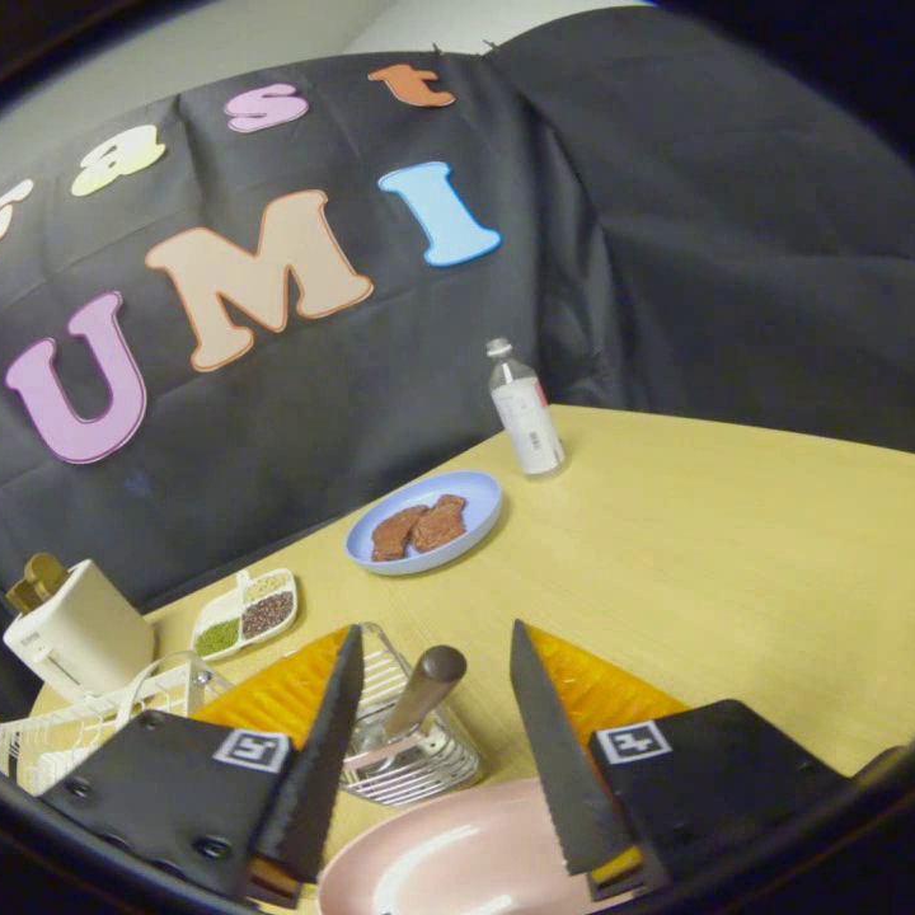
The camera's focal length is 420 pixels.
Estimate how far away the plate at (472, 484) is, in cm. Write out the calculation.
Actual span ~ 21.0 cm
Edges: (350, 556), (501, 492)
Span in the image = sqrt((501 - 350)**2 + (556 - 492)**2) = 164 px
Distance = focal length * actual span / span in the image = 420 * 21.0 / 164 = 53.8 cm
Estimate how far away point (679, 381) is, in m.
0.906
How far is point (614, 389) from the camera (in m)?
0.912
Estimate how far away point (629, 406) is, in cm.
94.5
